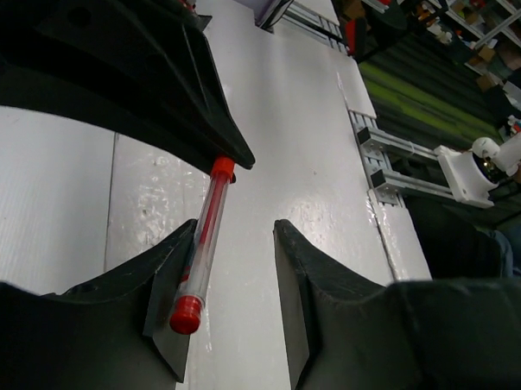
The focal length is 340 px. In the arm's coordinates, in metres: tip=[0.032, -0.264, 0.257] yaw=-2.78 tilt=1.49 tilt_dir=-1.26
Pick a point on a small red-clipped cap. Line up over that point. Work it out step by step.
Small red-clipped cap: pixel (187, 314)
Spot straight below the gripper: (117, 326)
Error right in the image ≈ -0.028 m, after correcting for the viewing angle (in raw pixels, the point is right of the landing spot)
Error up in the image ≈ -0.047 m, after correcting for the viewing angle (in raw pixels, the point is above the landing spot)
Image right, in the arm's axes = (cos(yaw), sin(yaw)) = (cos(-2.78), sin(-2.78)) = (-0.935, -0.354)
Image up, in the arm's axes = (-sin(yaw), cos(yaw)) = (0.354, -0.935)
Move = error right · image right + error up · image up = -0.028 · (-0.935, -0.354) + (-0.047) · (0.354, -0.935) = (0.010, 0.054) m
New position = tip + move = (0.032, -0.264) + (0.010, 0.054) = (0.042, -0.210) m
Length of the move = √(0.010² + 0.054²) = 0.055 m
Lined up before the move (within 0.02 m)? 0.055 ≥ 0.02, so no
